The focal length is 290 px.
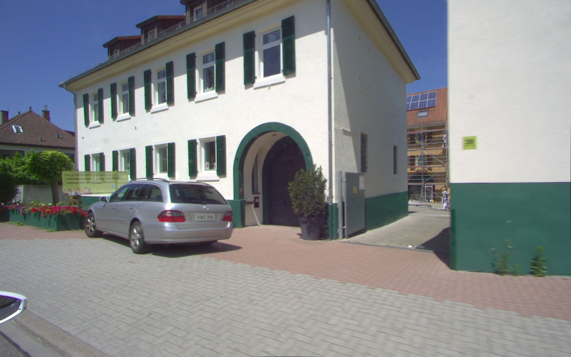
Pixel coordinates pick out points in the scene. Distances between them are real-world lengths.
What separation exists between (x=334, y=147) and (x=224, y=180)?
494 cm

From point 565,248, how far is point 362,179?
6795 mm

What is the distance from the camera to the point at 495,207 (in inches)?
186

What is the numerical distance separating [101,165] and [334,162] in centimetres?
1483

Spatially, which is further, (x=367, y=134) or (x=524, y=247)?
(x=367, y=134)

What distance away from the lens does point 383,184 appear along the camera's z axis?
13.8 meters

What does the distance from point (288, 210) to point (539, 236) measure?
350 inches

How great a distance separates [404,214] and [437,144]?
851 inches

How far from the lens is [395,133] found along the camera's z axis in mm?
15751

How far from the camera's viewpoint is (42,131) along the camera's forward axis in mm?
36390

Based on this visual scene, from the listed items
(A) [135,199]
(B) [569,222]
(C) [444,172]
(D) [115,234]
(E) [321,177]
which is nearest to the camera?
(B) [569,222]

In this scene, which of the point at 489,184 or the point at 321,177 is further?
the point at 321,177

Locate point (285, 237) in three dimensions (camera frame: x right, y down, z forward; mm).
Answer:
(-8, 1640, 9359)

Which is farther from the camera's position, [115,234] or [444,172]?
[444,172]

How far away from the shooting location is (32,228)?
922 centimetres

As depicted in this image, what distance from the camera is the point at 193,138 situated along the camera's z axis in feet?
42.4

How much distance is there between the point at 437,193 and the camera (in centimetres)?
3459

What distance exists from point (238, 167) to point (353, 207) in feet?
15.1

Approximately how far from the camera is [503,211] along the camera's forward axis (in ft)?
15.3

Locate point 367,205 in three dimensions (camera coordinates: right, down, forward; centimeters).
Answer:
(325, 81, 1165)

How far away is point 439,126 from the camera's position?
34.4 m

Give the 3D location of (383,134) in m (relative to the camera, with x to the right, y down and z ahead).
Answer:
(4.60, -2.25, 13.80)

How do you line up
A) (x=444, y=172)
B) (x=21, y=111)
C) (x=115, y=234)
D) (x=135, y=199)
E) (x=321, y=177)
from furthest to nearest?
(x=21, y=111) → (x=444, y=172) → (x=321, y=177) → (x=115, y=234) → (x=135, y=199)
